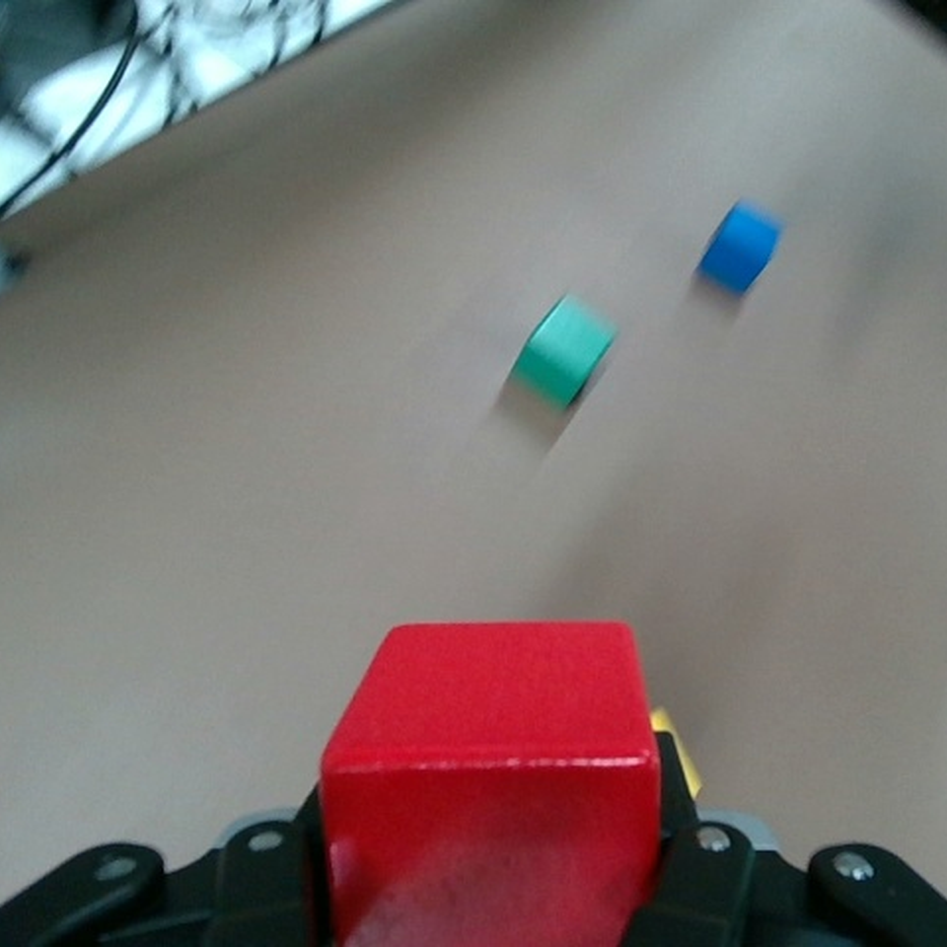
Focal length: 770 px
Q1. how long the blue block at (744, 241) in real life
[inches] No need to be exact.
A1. 3

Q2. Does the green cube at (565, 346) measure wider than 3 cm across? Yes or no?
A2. Yes.

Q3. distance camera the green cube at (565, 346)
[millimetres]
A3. 555

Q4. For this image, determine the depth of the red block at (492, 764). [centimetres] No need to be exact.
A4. 11

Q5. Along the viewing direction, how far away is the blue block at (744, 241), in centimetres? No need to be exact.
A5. 71

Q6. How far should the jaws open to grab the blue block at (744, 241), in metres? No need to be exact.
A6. 0.05

